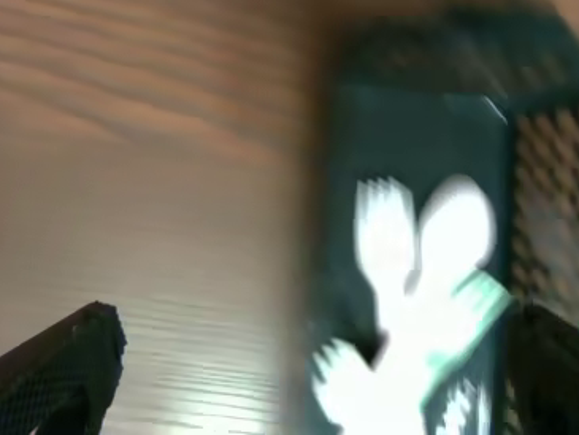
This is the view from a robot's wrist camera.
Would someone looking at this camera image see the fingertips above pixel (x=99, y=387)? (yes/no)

yes

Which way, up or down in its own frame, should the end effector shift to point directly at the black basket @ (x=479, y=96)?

down

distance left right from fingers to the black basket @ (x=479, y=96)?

right 9.5 centimetres

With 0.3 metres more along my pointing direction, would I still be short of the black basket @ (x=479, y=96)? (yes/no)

no

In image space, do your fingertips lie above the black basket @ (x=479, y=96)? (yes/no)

no

